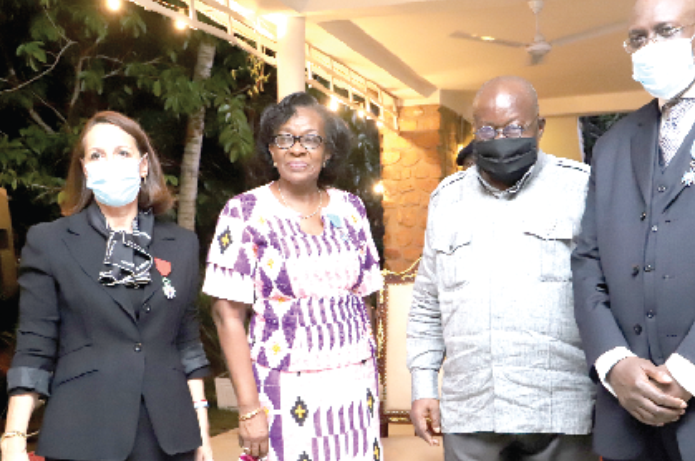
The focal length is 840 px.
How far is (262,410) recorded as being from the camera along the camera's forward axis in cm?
208

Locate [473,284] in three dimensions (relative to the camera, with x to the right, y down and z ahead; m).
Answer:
(0.31, 0.13, 2.04)

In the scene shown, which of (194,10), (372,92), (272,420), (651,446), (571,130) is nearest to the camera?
(651,446)

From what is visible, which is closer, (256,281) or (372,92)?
(256,281)

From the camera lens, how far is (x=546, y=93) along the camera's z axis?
11.3 meters

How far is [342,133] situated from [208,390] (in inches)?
255

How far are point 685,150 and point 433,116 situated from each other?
29.9ft

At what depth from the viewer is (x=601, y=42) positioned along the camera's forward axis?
8.48 meters

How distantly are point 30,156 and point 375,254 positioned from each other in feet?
17.6

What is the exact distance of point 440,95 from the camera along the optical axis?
35.0 feet

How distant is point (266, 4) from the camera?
6705mm

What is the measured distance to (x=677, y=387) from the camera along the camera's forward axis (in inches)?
59.1

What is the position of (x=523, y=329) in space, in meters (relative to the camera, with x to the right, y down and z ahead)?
(0.42, 0.24, 1.98)

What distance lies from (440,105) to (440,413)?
8873mm

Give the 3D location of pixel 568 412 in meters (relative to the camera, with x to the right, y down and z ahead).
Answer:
(0.52, 0.43, 1.92)

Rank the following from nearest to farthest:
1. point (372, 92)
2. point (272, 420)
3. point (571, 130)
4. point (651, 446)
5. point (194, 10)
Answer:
point (651, 446)
point (272, 420)
point (194, 10)
point (372, 92)
point (571, 130)

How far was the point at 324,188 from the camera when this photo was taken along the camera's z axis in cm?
234

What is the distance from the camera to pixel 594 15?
305 inches

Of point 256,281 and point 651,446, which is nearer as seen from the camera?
point 651,446

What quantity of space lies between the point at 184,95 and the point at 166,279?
18.1ft

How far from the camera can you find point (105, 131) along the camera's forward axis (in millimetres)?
1936

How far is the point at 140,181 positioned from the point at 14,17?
603 cm

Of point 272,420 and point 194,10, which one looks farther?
point 194,10
